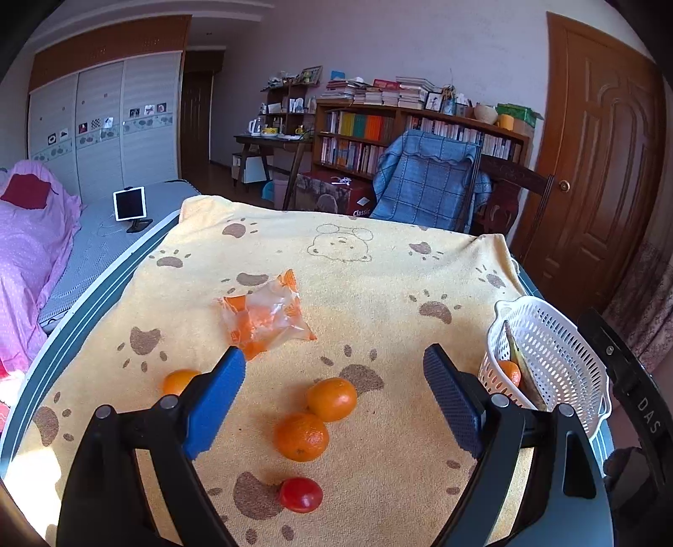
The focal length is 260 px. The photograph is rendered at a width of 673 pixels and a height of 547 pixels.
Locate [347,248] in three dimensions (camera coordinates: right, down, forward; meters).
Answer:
(0.021, -0.049, 0.418)

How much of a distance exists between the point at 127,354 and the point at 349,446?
244mm

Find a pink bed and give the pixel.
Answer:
[25, 236]

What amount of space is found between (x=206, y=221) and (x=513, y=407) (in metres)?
0.501

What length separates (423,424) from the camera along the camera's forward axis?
199mm

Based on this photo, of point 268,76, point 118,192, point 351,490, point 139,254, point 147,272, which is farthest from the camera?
point 268,76

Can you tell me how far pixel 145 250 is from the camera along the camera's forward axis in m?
0.378

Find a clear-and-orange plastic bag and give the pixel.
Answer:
(267,318)

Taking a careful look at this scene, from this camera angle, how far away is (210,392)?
0.253ft

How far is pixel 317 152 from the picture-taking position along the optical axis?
2.033 meters

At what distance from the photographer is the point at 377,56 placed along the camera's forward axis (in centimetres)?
145.0

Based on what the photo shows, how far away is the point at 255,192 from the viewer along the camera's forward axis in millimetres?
2964

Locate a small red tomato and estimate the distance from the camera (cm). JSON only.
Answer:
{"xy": [301, 495], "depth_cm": 12.7}

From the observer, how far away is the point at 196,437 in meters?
0.060

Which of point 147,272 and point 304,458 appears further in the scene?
point 147,272

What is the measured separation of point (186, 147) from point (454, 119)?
16.141 feet

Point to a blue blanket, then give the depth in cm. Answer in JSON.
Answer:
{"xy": [425, 181], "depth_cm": 125.3}

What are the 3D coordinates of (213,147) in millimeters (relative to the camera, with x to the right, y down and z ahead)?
(-2426, -2619, 4340)

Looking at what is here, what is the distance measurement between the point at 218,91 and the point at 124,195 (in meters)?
4.280

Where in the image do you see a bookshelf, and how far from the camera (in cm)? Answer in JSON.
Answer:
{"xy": [362, 135], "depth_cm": 171.6}

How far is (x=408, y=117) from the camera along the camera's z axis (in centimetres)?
136.8

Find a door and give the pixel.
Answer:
(597,177)

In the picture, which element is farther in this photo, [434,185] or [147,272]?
[434,185]
